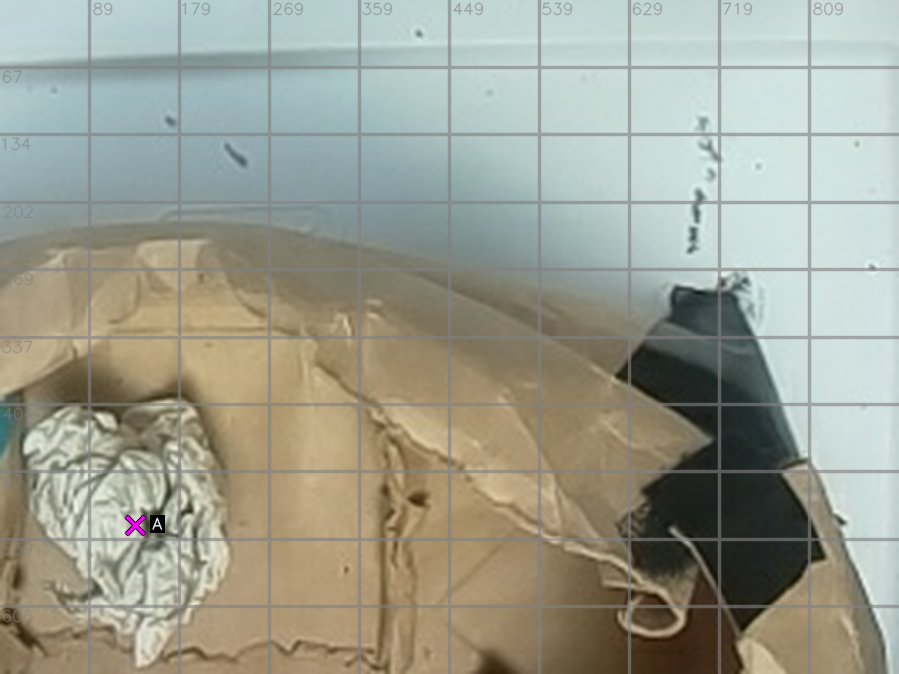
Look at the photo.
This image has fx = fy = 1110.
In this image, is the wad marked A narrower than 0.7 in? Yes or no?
No
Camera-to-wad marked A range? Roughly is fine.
10 in
